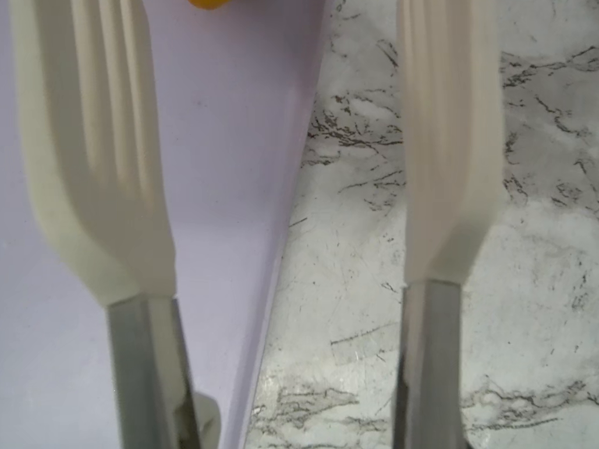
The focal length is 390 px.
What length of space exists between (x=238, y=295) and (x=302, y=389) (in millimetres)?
53

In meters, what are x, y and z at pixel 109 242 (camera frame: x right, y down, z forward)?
(-0.032, 0.003, 0.067)

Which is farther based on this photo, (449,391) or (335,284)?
(335,284)

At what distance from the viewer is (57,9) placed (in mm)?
63

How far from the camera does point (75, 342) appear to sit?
0.167 meters

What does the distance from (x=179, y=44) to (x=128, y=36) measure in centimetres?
8.0

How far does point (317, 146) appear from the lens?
0.169 metres

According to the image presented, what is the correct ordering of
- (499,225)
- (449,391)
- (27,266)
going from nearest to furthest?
(449,391) → (27,266) → (499,225)

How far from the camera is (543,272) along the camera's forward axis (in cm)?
19.4

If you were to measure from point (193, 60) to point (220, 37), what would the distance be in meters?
0.014

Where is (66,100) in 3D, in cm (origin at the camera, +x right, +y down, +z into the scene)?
(-3.8, -1.9, 6.3)

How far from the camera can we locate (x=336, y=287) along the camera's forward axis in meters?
0.180

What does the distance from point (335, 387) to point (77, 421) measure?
0.370 ft

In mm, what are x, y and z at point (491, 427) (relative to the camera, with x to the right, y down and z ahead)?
(97, 96, 204)

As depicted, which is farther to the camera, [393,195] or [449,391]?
[393,195]

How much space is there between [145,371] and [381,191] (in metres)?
0.130

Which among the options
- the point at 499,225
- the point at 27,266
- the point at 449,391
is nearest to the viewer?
the point at 449,391

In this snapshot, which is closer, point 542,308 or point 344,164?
point 344,164

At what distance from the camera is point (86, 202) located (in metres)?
0.064

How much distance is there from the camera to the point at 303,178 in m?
0.170

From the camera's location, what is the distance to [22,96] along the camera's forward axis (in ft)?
0.196

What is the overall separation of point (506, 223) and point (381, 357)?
85 millimetres

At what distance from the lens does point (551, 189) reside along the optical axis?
0.616 feet
